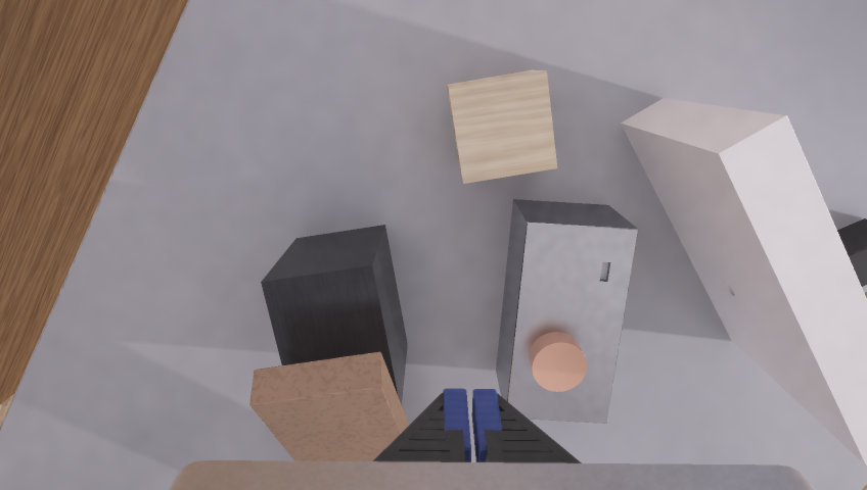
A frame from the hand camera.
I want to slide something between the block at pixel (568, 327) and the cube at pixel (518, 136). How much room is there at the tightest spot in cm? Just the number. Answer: 2.6
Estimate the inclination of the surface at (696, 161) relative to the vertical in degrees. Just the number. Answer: 0
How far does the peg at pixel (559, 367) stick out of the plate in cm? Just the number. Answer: 1.5
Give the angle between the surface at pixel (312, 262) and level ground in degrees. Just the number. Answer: 90
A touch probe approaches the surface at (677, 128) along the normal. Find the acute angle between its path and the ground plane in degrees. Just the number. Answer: 0
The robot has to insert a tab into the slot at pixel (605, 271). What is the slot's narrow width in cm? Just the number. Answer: 0.5
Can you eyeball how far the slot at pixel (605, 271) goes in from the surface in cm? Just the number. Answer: 0.4
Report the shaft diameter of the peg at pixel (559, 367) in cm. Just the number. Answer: 3.2
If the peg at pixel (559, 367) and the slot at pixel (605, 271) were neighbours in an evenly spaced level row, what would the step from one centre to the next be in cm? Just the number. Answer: 6.0
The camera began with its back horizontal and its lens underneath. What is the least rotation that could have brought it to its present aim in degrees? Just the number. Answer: 17
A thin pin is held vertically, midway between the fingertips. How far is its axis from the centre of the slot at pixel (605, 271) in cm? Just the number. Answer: 9.3
